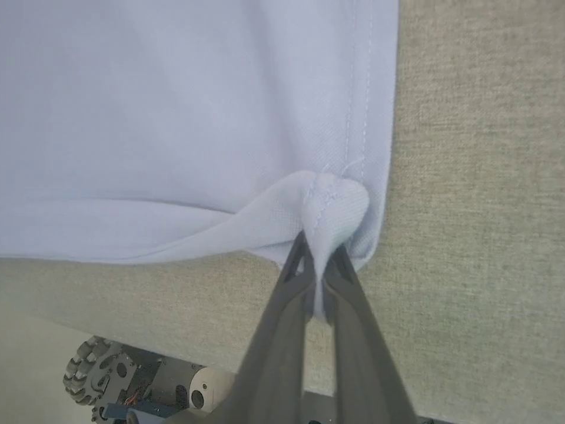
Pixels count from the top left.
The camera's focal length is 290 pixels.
Operator: Depth to pixel (432,172), please.
Robot: Around 0.10 metres.
Operator: Which one is deeper in the image, pixel (409,153) or pixel (212,179)?
Robot: Pixel (212,179), by depth.
Operator: How distant is pixel (329,103) from pixel (555,343)?
Robot: ~0.12 metres
